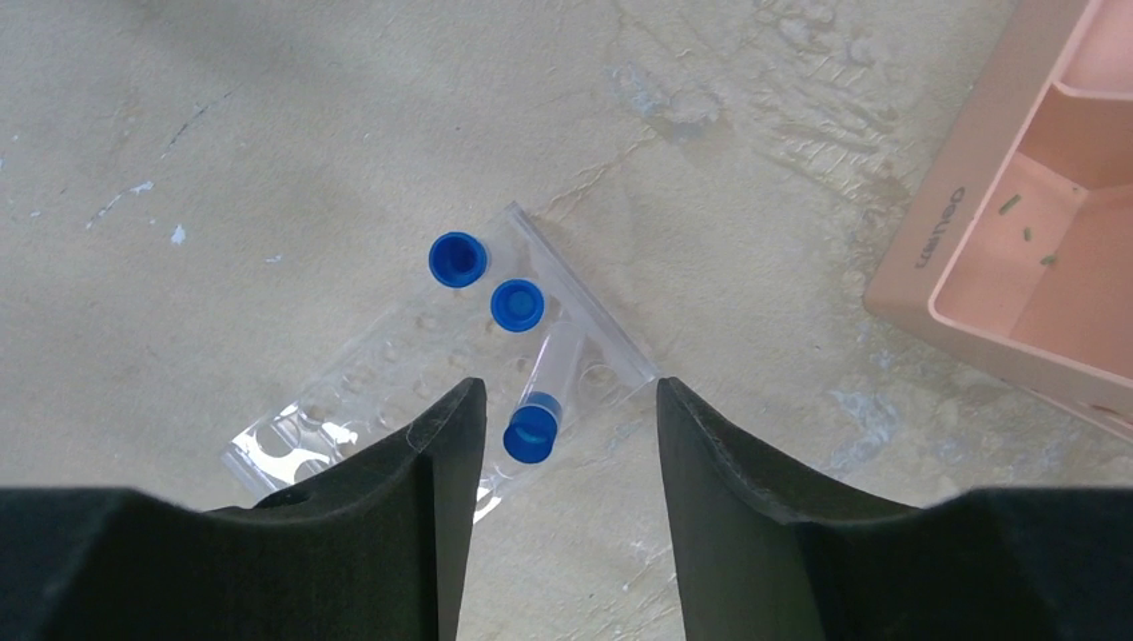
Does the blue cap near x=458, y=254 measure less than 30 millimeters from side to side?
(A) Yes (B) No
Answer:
A
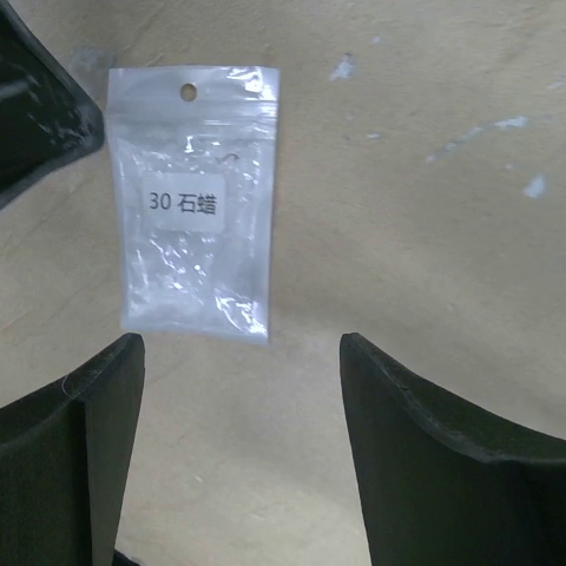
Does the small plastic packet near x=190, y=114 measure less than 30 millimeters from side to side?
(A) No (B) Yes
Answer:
A
